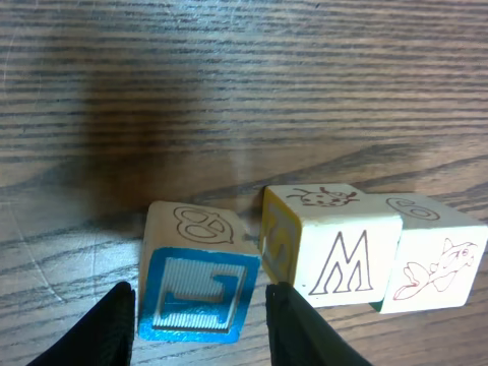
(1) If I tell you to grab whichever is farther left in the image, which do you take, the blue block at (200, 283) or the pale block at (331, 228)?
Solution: The blue block.
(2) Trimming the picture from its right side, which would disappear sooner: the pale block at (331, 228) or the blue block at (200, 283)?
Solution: The pale block.
